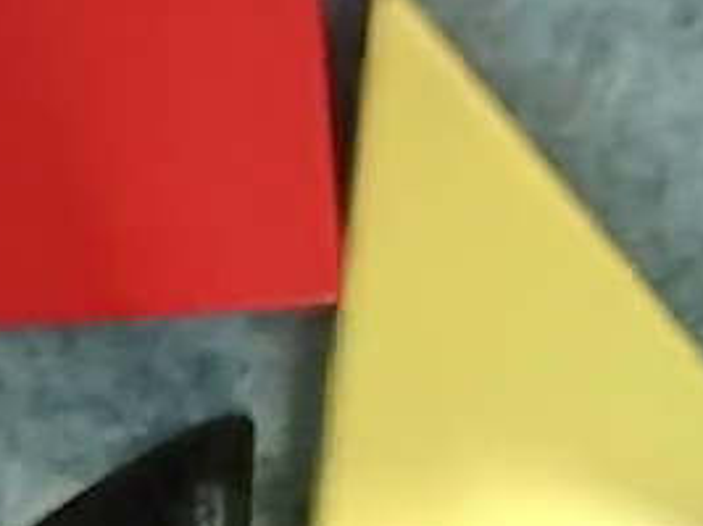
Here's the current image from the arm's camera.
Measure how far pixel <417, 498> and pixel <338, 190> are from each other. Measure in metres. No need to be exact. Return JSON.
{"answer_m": 0.03}

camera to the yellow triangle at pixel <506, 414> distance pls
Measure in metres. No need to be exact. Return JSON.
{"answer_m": 0.11}

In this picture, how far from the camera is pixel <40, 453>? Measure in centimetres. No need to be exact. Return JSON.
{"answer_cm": 12}

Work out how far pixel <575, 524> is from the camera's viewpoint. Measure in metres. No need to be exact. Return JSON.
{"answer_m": 0.11}

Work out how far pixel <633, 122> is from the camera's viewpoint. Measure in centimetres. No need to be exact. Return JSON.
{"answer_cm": 10}

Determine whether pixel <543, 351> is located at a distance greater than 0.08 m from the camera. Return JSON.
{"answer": true}

